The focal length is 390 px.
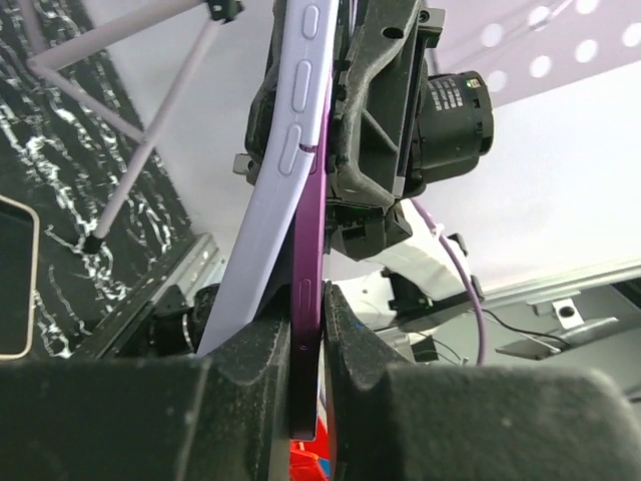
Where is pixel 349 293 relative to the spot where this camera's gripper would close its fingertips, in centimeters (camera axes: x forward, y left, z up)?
(37.4, -5.0, -4.8)

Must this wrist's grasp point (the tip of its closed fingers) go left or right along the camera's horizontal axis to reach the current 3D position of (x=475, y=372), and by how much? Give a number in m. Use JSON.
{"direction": "right", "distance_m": 0.016}

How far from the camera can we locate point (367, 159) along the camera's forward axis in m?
0.153

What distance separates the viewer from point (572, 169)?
27.09 inches

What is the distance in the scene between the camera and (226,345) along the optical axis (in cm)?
8.7

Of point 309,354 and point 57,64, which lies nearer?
point 309,354

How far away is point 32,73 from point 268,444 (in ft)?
1.877

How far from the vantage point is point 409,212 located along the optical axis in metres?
0.356

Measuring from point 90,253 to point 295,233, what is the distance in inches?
17.80

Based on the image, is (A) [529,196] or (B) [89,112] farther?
(A) [529,196]

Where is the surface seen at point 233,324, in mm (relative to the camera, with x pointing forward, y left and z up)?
(101, 20, -21)

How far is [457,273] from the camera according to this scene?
0.437 m

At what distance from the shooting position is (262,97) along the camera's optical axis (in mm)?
115

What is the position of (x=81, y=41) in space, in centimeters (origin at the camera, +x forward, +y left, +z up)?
(40.8, 24.4, 21.3)

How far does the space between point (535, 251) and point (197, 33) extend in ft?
2.397

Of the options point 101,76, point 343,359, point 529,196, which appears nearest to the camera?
point 343,359

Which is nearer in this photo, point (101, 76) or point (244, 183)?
point (101, 76)

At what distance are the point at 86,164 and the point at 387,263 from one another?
1.349 ft

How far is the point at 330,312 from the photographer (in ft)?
0.362

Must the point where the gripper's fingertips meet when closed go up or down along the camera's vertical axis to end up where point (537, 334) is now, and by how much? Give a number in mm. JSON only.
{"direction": "down", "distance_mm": 128}

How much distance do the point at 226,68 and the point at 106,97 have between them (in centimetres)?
19.2

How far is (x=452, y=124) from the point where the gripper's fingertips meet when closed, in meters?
0.159

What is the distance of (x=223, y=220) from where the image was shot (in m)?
0.781

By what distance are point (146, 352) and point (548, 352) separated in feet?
1.959

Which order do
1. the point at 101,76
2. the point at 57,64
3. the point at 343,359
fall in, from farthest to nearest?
1. the point at 101,76
2. the point at 57,64
3. the point at 343,359

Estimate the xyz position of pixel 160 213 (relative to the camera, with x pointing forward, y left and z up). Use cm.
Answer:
(65.3, 25.4, 5.0)

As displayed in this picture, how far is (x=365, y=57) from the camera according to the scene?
13.1 centimetres
